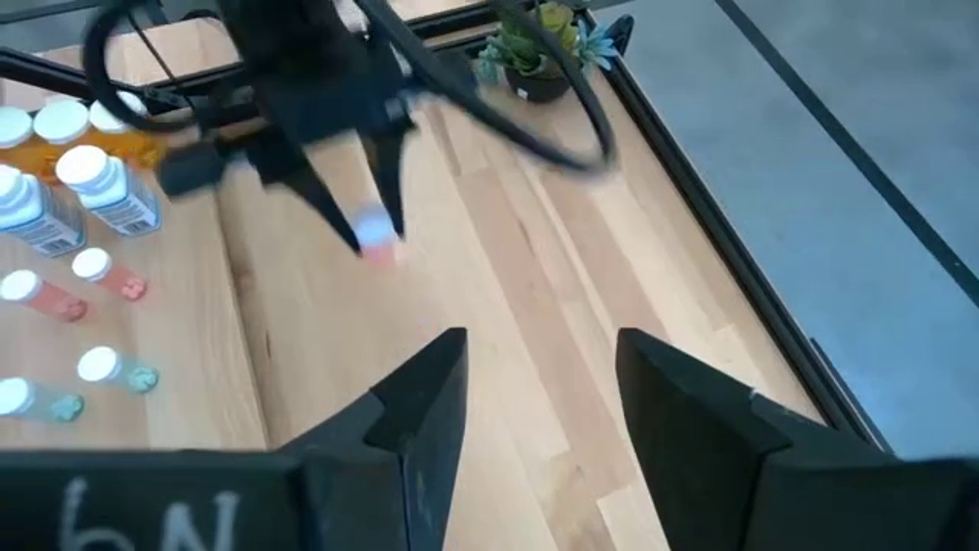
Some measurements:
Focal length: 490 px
The white cap at pixel 94,260 is positioned to the gripper's left.
The fingertips would come level with the white cap at pixel 94,260 after a forward move of 10.9 inches.
